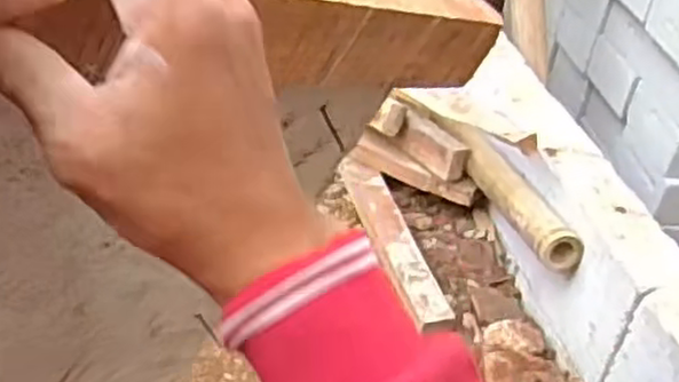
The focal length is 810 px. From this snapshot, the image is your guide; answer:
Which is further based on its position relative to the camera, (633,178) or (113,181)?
(633,178)

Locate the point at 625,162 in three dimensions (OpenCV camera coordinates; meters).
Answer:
(0.628, -0.062, 1.831)

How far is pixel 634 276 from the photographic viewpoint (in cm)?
105.9

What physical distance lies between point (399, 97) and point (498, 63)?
0.26 meters

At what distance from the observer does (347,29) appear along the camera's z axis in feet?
1.44

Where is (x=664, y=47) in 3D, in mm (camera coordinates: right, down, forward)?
(627, -279, 1615)

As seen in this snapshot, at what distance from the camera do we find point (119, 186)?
242mm

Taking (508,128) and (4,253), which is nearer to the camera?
(4,253)

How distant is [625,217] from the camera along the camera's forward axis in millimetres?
1166

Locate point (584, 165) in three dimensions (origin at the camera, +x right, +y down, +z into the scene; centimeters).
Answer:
(37.3, -4.0, 126.8)

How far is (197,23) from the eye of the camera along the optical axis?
0.775 ft

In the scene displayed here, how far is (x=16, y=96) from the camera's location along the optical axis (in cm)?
25.3

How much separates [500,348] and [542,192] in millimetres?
245

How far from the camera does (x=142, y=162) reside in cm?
24.0

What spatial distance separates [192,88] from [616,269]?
3.118 ft

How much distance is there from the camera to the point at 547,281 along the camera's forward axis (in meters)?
1.31

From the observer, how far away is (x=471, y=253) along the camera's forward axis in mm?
1434

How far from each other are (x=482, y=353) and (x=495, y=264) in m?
0.22

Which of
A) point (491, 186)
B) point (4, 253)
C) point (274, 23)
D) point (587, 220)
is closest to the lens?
point (274, 23)

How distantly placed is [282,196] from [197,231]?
0.099 ft

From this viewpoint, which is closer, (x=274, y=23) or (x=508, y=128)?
(x=274, y=23)

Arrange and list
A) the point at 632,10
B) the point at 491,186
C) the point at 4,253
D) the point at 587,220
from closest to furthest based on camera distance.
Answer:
1. the point at 4,253
2. the point at 587,220
3. the point at 491,186
4. the point at 632,10

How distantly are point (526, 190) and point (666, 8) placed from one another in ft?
2.06
